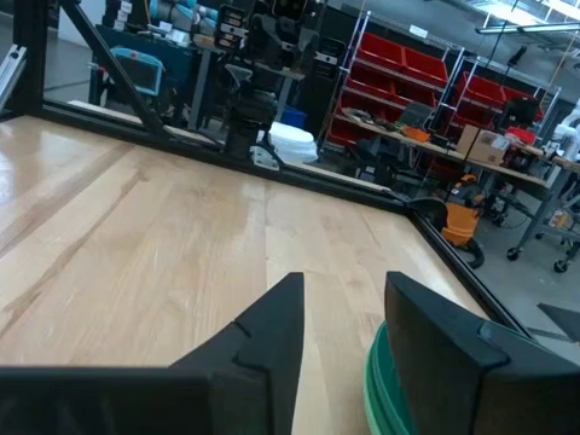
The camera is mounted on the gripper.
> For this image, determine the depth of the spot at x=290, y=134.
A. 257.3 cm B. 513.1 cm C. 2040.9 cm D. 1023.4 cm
A.
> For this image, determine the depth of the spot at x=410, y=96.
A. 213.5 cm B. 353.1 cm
B.
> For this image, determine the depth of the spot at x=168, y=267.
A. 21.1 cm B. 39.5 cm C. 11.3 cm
B.
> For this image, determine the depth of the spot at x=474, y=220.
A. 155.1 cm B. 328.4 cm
B.
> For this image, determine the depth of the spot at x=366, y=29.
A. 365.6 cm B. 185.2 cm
A.
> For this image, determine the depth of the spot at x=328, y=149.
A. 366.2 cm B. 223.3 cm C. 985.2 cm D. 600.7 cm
A.
